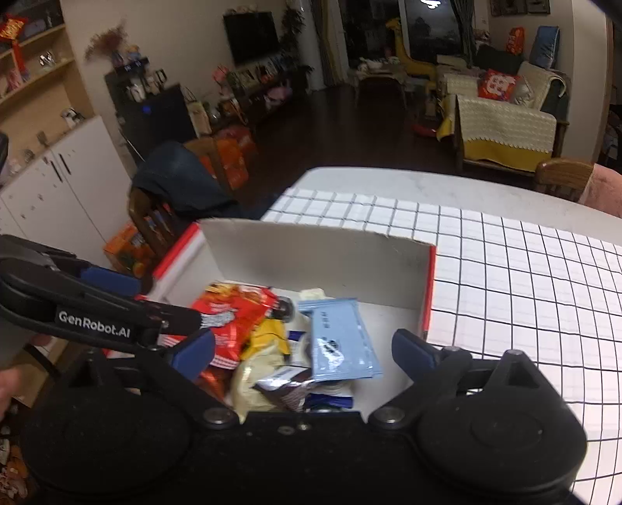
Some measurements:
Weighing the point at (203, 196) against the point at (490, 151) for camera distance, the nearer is the point at (203, 196).
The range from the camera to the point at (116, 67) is 1.454 meters.
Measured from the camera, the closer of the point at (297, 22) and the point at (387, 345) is the point at (387, 345).
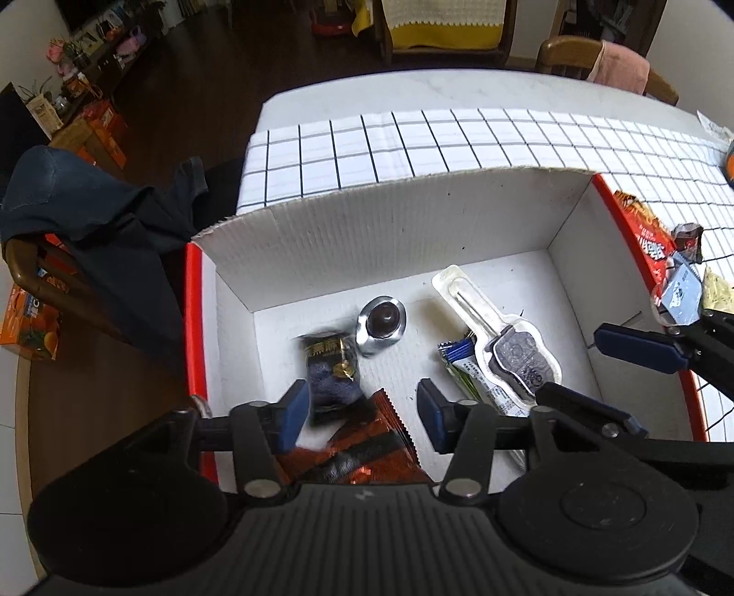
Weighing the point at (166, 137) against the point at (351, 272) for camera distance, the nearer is the point at (351, 272).
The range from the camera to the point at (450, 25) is 1.338 meters.
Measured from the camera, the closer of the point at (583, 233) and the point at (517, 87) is the point at (583, 233).
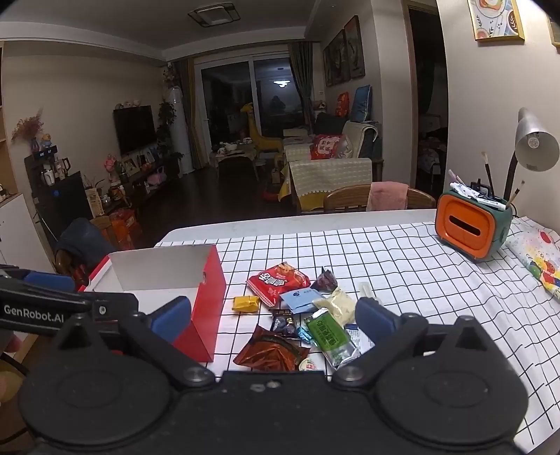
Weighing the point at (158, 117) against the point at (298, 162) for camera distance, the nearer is the point at (298, 162).
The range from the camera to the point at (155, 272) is 0.553 meters.
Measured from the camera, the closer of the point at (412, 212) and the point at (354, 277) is the point at (354, 277).
